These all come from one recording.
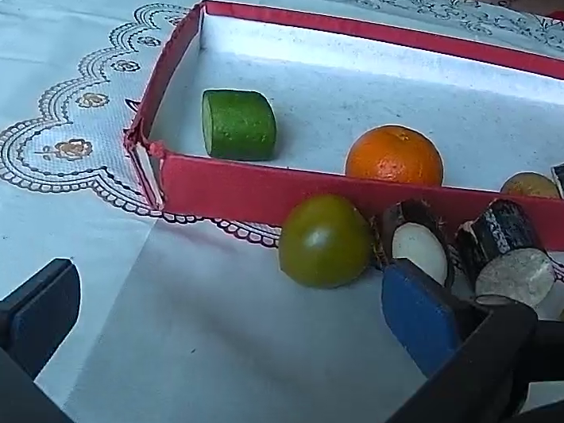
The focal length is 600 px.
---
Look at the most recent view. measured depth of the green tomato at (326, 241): 20 cm.
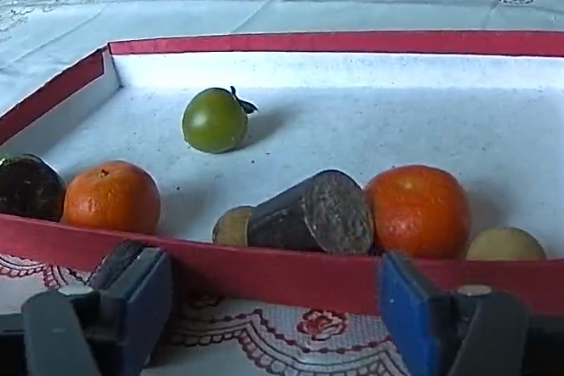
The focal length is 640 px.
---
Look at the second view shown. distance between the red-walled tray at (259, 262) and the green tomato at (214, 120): 13 cm.
